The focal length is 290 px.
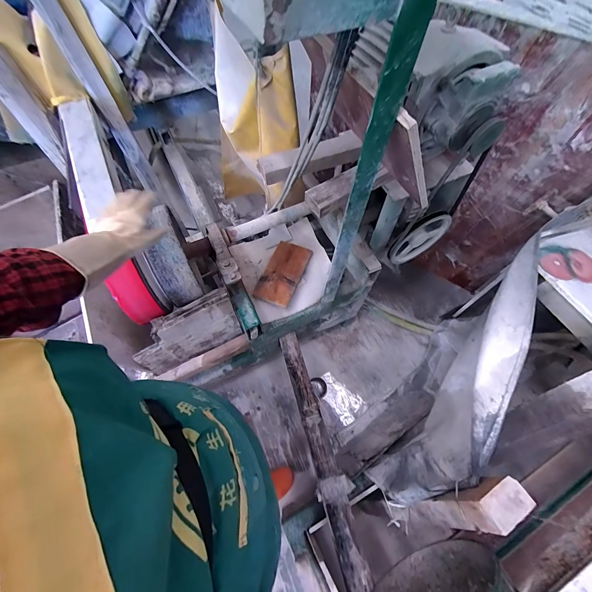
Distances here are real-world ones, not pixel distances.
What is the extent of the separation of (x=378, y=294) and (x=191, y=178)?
92.0 cm

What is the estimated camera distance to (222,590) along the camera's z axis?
0.279m

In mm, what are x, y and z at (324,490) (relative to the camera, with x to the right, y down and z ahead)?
(73, 505, 752)

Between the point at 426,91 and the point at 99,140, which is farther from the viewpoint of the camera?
the point at 99,140

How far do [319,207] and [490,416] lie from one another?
0.560 m

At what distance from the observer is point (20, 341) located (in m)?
0.197

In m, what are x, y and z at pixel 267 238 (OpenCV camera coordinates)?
(-0.098, -0.200, 1.008)

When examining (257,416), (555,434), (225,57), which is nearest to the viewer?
(555,434)

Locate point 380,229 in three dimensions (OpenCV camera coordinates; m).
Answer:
(0.239, -0.190, 0.823)

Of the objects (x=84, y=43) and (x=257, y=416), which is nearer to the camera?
(x=84, y=43)

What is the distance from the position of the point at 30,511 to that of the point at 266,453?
1066 millimetres

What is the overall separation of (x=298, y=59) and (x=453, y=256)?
1000 millimetres

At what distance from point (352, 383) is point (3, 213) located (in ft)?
4.218

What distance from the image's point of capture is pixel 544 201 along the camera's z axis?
32.02 inches

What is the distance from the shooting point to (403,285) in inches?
55.11

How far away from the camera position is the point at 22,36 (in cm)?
64.2

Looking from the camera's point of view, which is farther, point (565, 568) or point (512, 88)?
point (512, 88)

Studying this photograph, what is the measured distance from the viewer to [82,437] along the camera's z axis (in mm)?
186

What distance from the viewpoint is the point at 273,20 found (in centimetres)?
27.9

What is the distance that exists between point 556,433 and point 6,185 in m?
1.991

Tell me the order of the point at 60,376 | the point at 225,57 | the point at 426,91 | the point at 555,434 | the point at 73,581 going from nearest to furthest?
the point at 73,581 < the point at 60,376 < the point at 426,91 < the point at 555,434 < the point at 225,57

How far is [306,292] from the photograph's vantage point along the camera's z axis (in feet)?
3.110

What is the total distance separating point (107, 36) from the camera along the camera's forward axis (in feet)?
2.330
